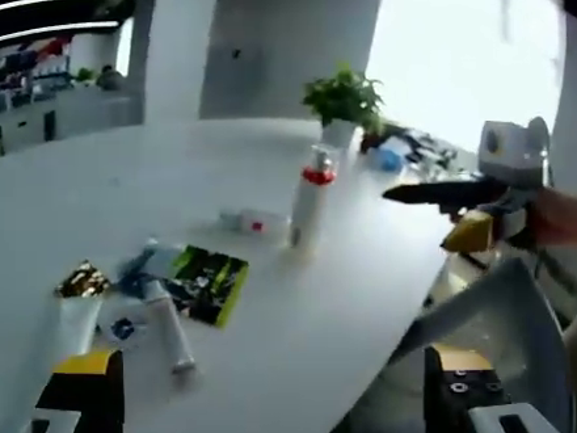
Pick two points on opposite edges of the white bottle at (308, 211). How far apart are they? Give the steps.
Physical size ≈ 14.7 cm
Edge pixels: (298, 250), (325, 149)
Apparent size = √((325 - 298)² + (250 - 149)²) = 105 px
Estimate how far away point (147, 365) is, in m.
0.23
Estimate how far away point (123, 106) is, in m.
1.04
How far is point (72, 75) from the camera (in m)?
3.63
